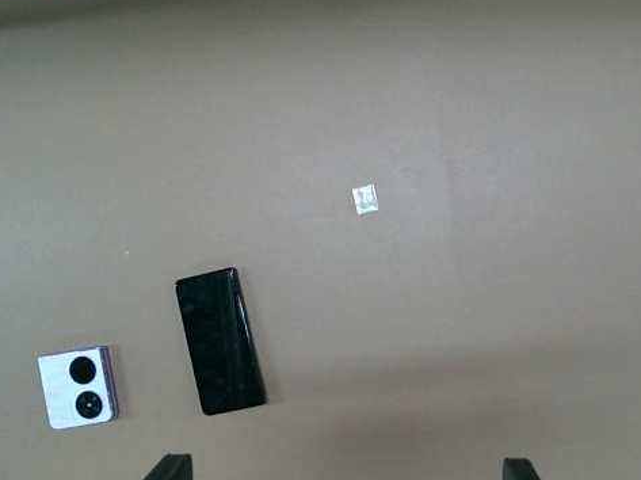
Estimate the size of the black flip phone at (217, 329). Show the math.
Real size ≈ 15.5 cm
Edge pixels: (205, 274), (235, 410)
Apparent size = √((235 - 205)² + (410 - 274)²) = 139 px
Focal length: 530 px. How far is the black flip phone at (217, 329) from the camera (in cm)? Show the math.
Distance from the camera = focal length × real size / apparent size = 530 × 15.5 / 139 = 59.1 cm
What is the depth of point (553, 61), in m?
0.563
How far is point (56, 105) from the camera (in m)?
0.596
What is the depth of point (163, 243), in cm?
59.5
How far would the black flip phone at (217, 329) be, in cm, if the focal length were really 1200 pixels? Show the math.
Distance from the camera = focal length × real size / apparent size = 1200 × 15.5 / 139 = 133.8 cm
